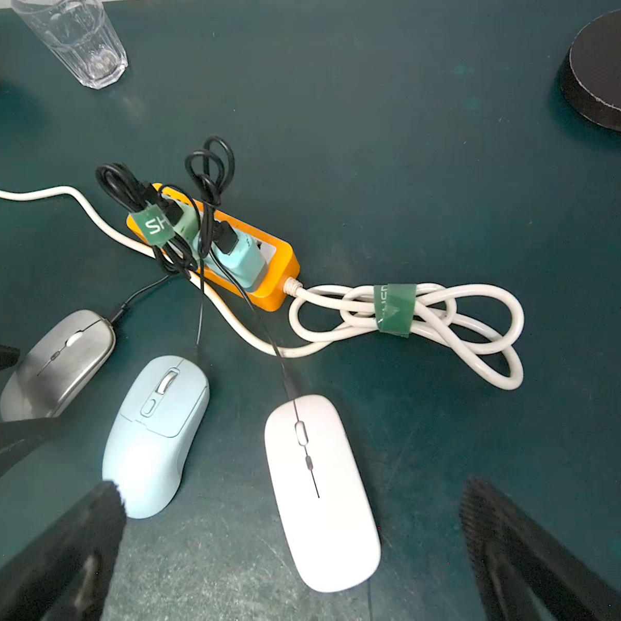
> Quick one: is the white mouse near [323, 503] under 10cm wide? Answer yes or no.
yes
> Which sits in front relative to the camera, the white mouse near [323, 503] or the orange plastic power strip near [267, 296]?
the white mouse
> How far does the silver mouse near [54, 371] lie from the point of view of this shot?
30.1cm
